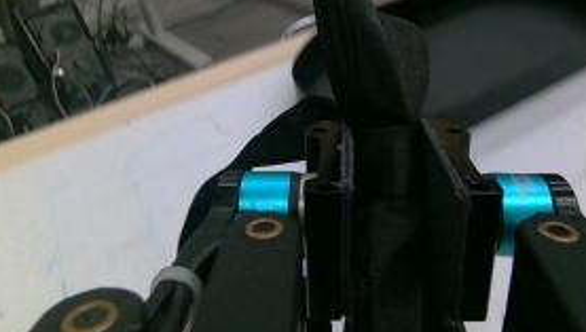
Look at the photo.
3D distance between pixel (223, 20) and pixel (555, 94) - 180.9 centimetres
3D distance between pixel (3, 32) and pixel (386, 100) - 150.0 centimetres
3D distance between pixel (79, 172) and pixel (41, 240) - 6.0 centimetres
